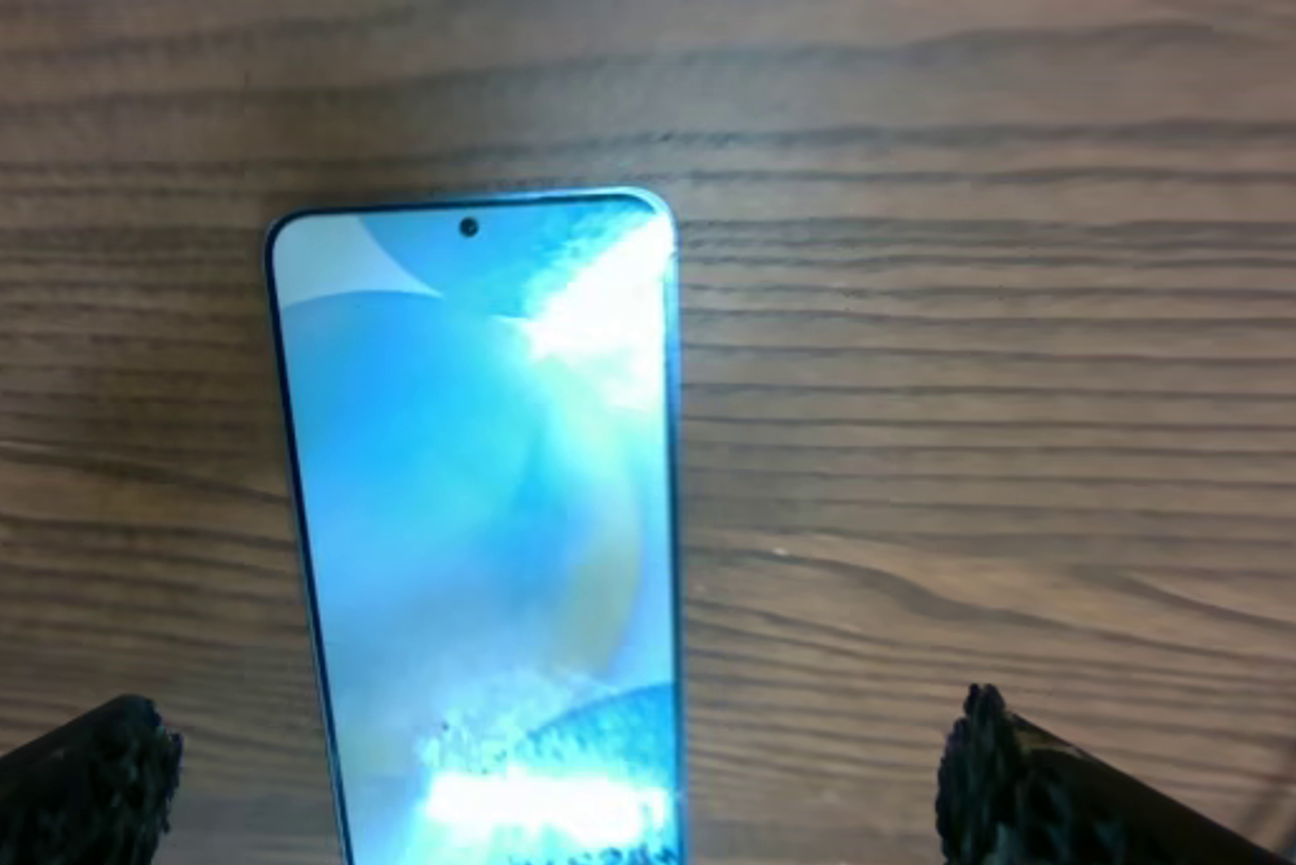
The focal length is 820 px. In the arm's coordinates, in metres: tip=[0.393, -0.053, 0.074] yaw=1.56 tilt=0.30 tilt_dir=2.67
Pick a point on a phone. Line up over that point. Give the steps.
Phone: pixel (475, 313)
Going straight down, the gripper lands at: (515, 557)
Offset right in the picture ≈ -0.008 m
Offset up in the picture ≈ 0.048 m
Picture right, in the arm's axes = (cos(yaw), sin(yaw)) = (cos(1.56), sin(1.56)) = (0.011, 1.000)
Picture up, in the arm's axes = (-sin(yaw), cos(yaw)) = (-1.000, 0.011)
Move = offset right * picture right + offset up * picture up = -0.008 * (0.011, 1.000) + 0.048 * (-1.000, 0.011) = (-0.048, -0.007) m
New position = tip + move = (0.393, -0.053) + (-0.048, -0.007) = (0.345, -0.060) m
Distance to move = sqrt((-0.048)^2 + (-0.007)^2) = 0.049 m
Lined up before moving (within 0.02 m)? 0.049 >= 0.02, so no
